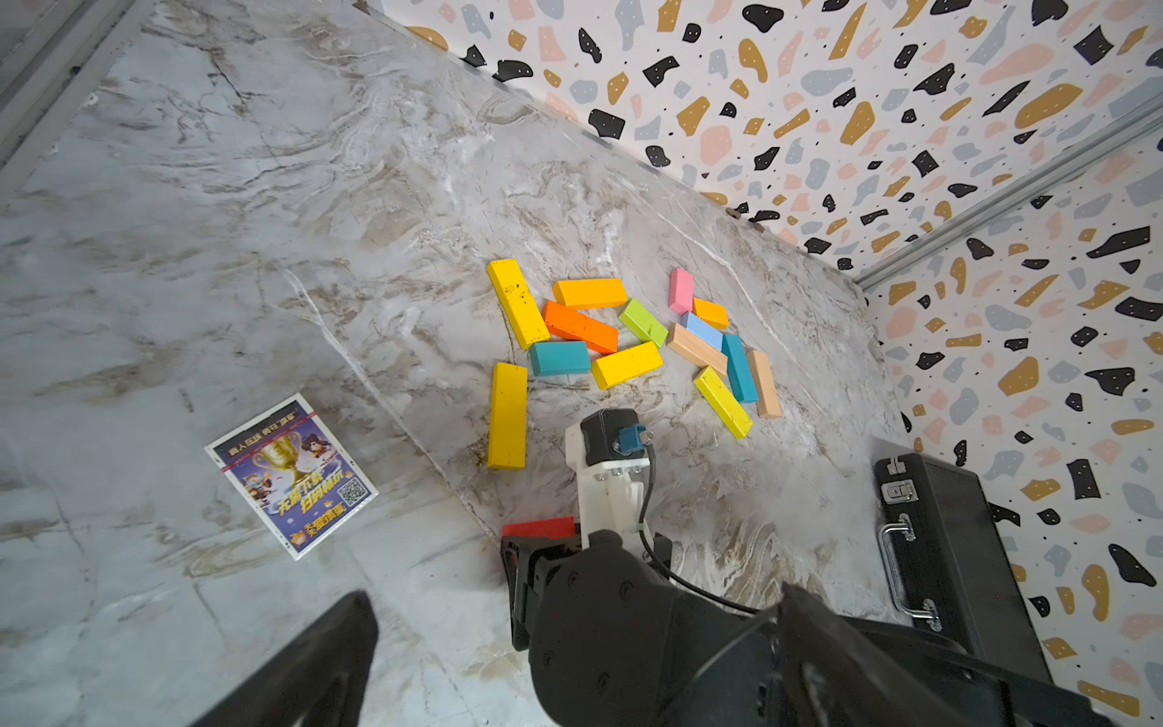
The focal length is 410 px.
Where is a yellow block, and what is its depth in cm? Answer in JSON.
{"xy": [518, 304], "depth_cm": 40.8}
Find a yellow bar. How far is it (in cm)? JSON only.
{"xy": [709, 382], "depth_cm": 50.1}
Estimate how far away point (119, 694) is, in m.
0.218
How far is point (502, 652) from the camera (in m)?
0.310
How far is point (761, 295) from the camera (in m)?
0.652
